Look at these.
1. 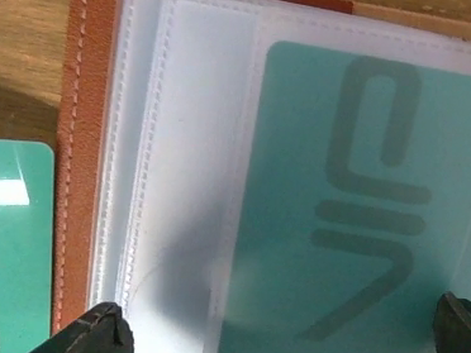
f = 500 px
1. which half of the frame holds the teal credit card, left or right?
Right
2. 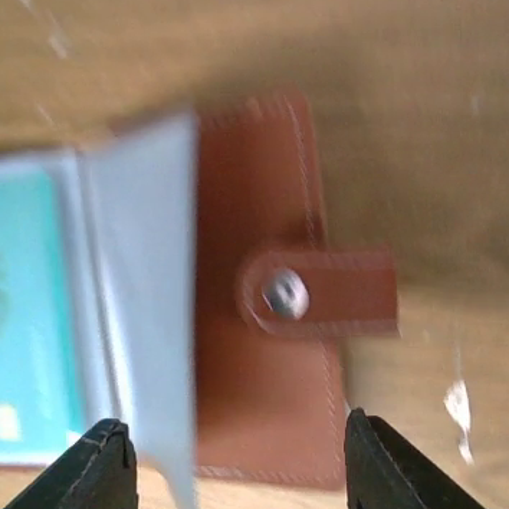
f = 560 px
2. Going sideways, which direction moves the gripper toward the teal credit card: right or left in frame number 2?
Left
